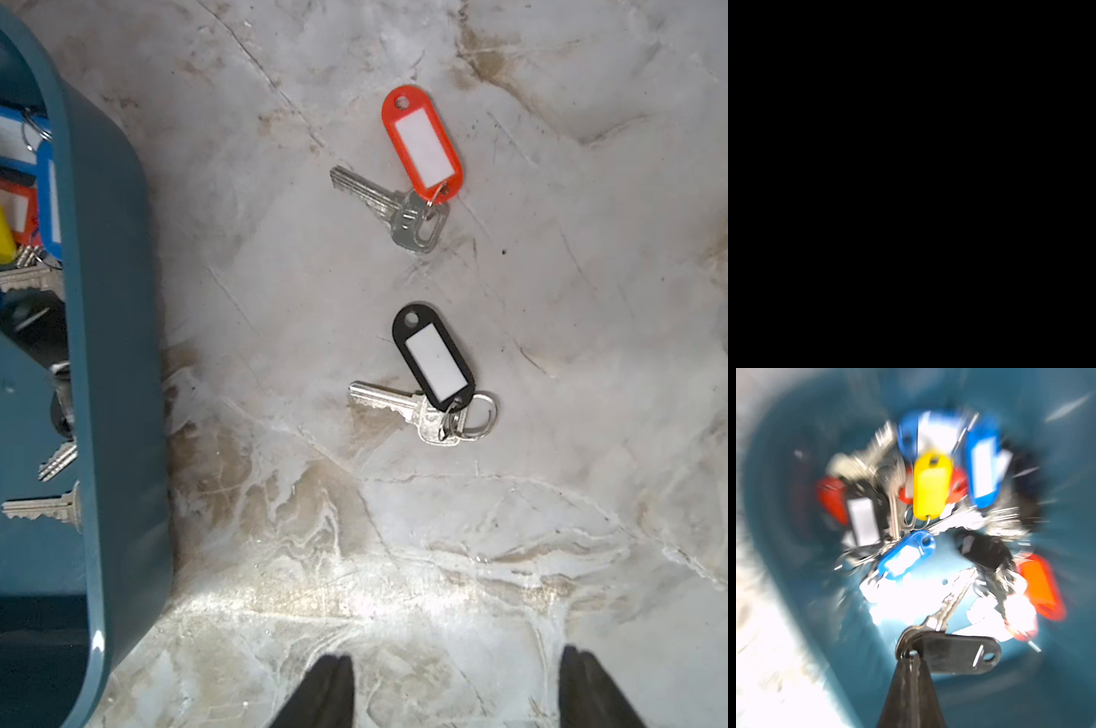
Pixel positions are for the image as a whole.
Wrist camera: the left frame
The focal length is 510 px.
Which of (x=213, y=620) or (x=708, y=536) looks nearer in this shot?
(x=708, y=536)

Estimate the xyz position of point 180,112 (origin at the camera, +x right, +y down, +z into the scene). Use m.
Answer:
(-0.076, -0.100, 0.246)

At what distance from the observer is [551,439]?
216mm

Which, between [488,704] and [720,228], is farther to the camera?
[488,704]

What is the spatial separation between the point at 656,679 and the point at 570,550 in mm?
69

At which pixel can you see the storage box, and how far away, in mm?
(117, 330), 204 mm

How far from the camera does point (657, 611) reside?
20.8 centimetres

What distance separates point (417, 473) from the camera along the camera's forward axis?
22.8 cm

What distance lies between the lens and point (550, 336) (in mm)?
216

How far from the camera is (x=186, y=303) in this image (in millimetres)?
247

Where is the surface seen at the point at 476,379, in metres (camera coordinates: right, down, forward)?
(0.051, 0.007, 0.222)

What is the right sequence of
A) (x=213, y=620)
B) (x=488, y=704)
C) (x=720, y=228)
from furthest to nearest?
(x=213, y=620), (x=488, y=704), (x=720, y=228)

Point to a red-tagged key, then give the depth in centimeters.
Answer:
[422,144], 22.2 centimeters

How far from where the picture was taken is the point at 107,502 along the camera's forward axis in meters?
0.189

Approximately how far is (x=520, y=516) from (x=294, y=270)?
0.143 meters

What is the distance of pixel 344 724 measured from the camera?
0.298 ft

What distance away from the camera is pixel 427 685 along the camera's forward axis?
22.9 centimetres

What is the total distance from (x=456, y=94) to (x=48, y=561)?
0.867ft
